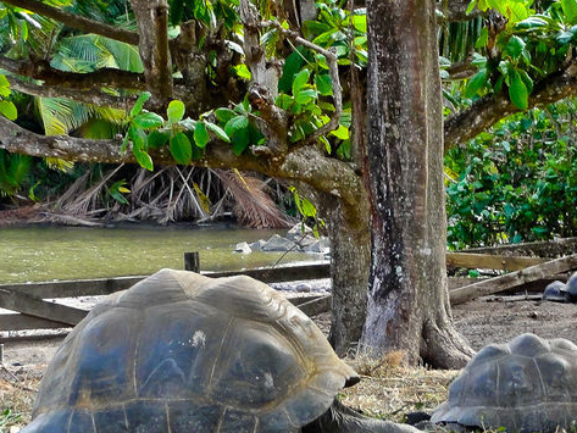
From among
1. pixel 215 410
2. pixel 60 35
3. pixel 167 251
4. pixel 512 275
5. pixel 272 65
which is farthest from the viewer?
pixel 60 35

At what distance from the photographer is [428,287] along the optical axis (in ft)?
18.5

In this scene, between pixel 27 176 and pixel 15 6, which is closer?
pixel 15 6

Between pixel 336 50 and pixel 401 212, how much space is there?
1029 mm

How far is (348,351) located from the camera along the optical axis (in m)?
6.18

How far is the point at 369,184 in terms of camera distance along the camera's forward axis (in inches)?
225

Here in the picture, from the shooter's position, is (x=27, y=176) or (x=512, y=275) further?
(x=27, y=176)

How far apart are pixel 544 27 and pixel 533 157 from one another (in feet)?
25.8

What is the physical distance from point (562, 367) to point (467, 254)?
6.73 meters

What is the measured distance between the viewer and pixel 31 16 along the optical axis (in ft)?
20.9

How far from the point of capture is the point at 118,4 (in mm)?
19686

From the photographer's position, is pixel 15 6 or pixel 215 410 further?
pixel 15 6

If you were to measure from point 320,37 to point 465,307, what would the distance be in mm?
5175

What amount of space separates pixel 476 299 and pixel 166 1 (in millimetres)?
6101

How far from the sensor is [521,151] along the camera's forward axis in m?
13.0

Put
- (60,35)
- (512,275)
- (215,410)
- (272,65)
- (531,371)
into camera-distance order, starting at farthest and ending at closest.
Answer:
(60,35), (512,275), (272,65), (531,371), (215,410)

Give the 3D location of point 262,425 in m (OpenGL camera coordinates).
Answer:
(-0.08, -0.69, -3.39)

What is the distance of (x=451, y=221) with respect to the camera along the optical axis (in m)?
13.4

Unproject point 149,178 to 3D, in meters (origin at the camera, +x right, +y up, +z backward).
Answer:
(-3.92, 1.08, -28.64)

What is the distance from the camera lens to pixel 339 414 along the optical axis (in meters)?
3.59

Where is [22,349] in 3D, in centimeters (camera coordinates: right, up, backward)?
(-208, -104, -808)

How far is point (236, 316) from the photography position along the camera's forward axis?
3.58 m

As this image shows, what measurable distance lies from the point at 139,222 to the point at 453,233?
16.2 m
